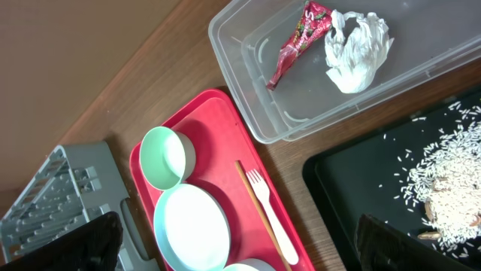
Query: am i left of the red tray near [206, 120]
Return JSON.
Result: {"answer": false}
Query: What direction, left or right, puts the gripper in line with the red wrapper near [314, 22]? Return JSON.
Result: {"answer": "right"}
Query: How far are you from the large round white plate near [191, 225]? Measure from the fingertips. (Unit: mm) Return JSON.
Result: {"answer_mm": 420}
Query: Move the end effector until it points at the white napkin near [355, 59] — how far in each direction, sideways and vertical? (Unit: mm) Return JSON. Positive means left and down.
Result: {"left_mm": -142, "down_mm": -31}
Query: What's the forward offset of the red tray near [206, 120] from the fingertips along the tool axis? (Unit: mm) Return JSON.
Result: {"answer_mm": 355}
